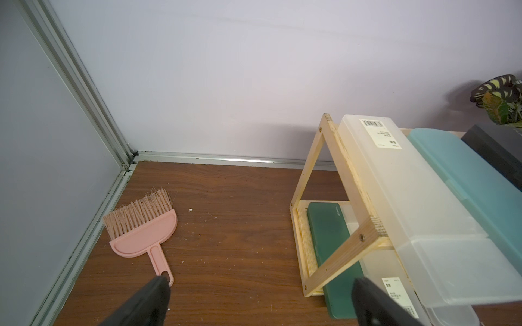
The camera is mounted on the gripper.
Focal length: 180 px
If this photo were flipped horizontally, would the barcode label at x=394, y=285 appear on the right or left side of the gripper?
Left

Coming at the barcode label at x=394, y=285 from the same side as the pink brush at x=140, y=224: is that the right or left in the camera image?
Left

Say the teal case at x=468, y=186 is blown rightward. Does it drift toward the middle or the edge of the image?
The edge

